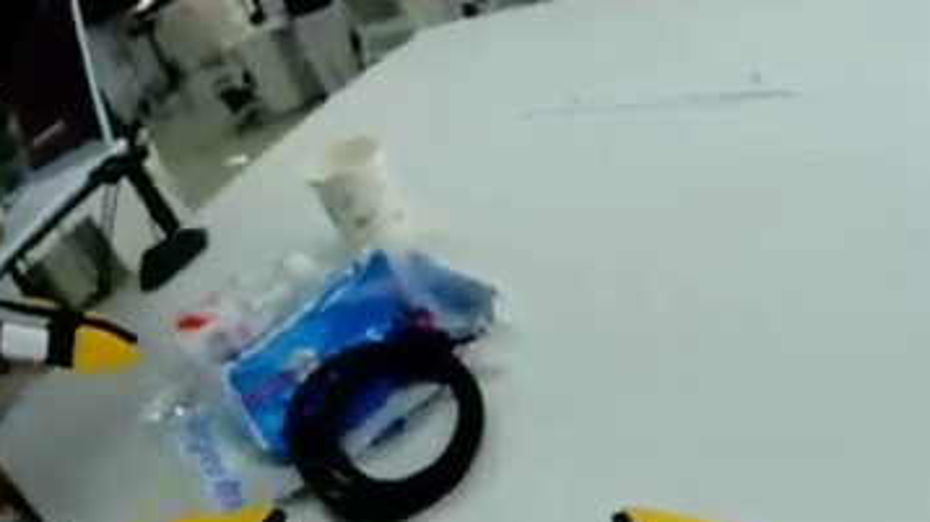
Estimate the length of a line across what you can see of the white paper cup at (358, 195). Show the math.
Physical size: about 5.8 cm
Edge pixels: (325, 210), (394, 179)
Size in pixels = sqrt((394 - 325)^2 + (210 - 179)^2) = 76 px
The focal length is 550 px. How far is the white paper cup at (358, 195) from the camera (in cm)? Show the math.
Depth = focal length * physical size / size in pixels = 550 * 5.8 / 76 = 42.0 cm
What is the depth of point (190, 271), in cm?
57.2
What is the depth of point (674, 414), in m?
0.234
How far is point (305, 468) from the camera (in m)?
0.264
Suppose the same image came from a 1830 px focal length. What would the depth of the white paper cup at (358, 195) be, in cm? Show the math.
Depth = focal length * physical size / size in pixels = 1830 * 5.8 / 76 = 139.7 cm
